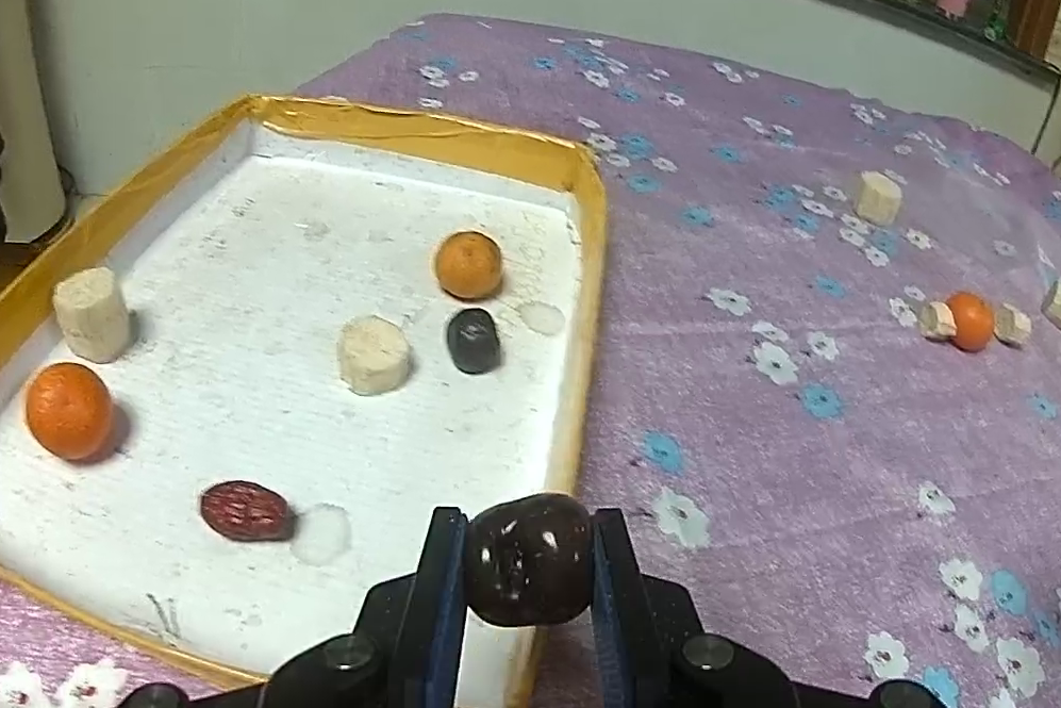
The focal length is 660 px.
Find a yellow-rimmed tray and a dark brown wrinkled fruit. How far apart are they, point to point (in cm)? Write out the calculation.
Yellow-rimmed tray: pixel (282, 220), depth ≈ 32.4 cm
Dark brown wrinkled fruit: pixel (531, 547), depth ≈ 10.8 cm
Gap across the image ≈ 16.6 cm
Depth gap = 32.4 - 10.8 = 21.6 cm
Distance = √(gap across the image² + depth gap²) = √(16.6² + 21.6²) = 27.2 cm
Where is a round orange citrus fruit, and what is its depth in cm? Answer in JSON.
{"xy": [69, 408], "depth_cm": 18.1}
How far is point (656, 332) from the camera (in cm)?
30.0
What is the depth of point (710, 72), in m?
0.644
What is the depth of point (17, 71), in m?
1.232
